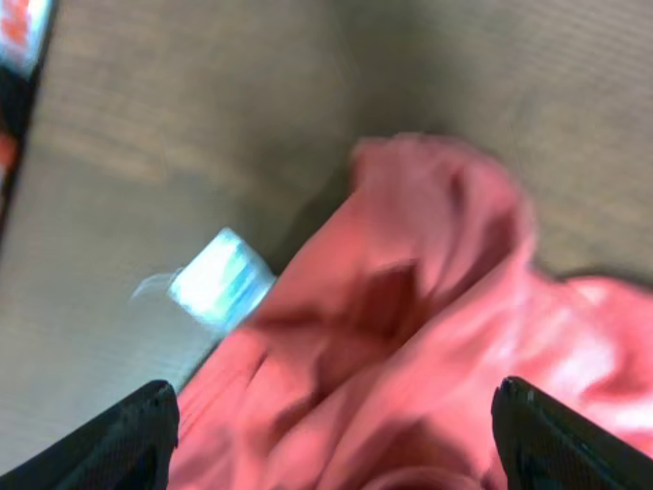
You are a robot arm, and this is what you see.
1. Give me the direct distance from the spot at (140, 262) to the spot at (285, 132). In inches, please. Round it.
3 inches
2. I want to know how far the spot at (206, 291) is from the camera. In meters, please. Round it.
0.20 meters
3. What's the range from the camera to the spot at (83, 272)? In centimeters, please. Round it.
20 centimeters
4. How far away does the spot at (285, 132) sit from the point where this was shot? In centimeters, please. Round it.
20 centimeters
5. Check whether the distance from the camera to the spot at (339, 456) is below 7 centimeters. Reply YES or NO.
NO
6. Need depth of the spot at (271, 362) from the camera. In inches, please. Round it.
7 inches
